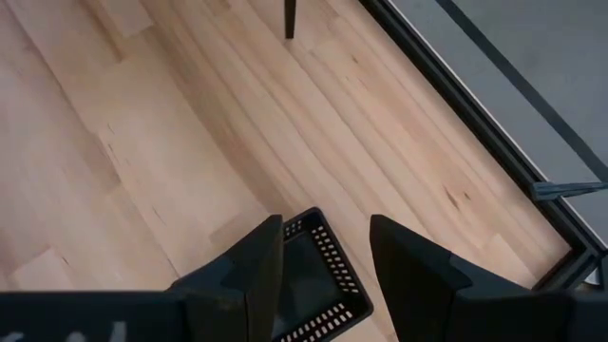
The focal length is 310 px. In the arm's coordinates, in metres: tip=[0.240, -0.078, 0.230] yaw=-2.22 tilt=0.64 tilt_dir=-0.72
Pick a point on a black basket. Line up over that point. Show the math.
Black basket: at (324, 302)
Spot straight below the gripper: (298, 249)
Error right in the picture ≈ 0.029 m
Error up in the picture ≈ -0.055 m
Picture right, in the arm's axes = (cos(yaw), sin(yaw)) = (cos(-2.22), sin(-2.22)) = (-0.605, -0.797)
Picture up, in the arm's axes = (-sin(yaw), cos(yaw)) = (0.797, -0.605)
Move = error right × picture right + error up × picture up = 0.029 × (-0.605, -0.797) + (-0.055) × (0.797, -0.605) = (-0.061, 0.010) m
New position = tip + move = (0.240, -0.078) + (-0.061, 0.010) = (0.179, -0.068) m
Distance to move = √((-0.061)² + 0.010²) = 0.062 m
Lined up before moving (within 0.02 m)? 0.062 ≥ 0.02, so no
